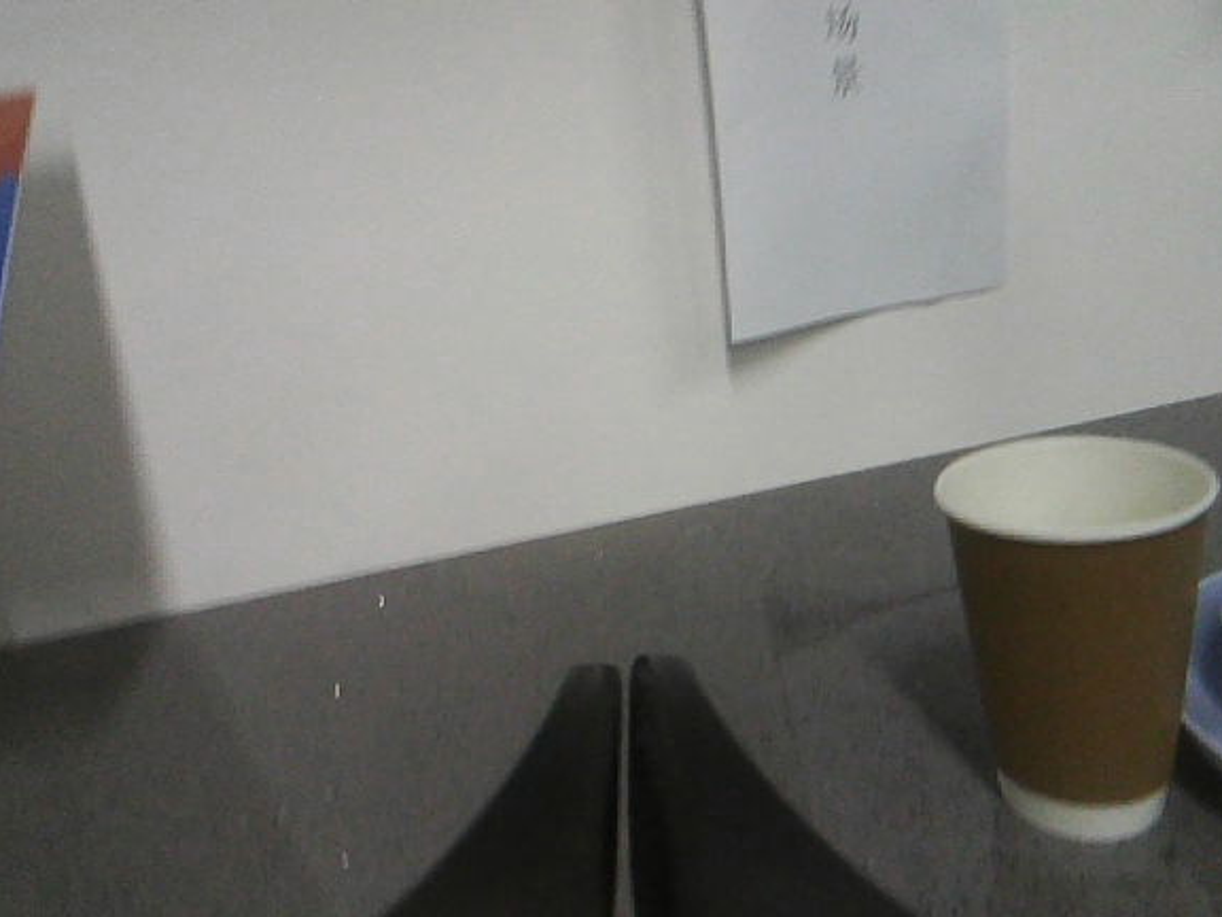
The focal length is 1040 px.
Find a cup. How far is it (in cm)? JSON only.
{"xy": [1038, 550], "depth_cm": 33.3}
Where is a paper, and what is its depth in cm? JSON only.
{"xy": [860, 111], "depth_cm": 64.2}
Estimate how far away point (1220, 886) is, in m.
0.341
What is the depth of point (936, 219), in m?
0.679
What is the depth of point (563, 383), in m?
0.686
